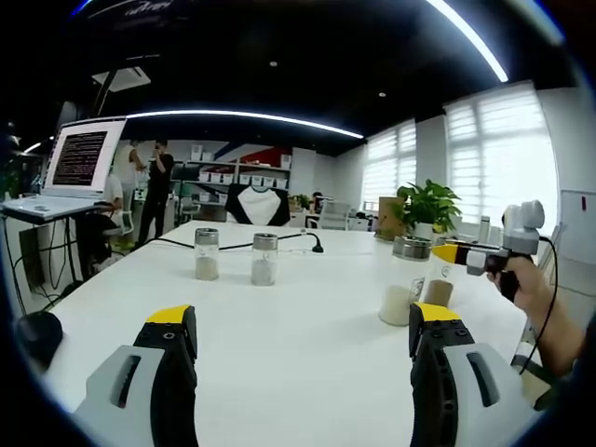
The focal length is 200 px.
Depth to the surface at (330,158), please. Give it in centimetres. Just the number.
521.9
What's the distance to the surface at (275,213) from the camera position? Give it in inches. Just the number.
53.6
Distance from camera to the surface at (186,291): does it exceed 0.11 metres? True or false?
true
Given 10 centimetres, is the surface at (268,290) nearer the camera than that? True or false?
false
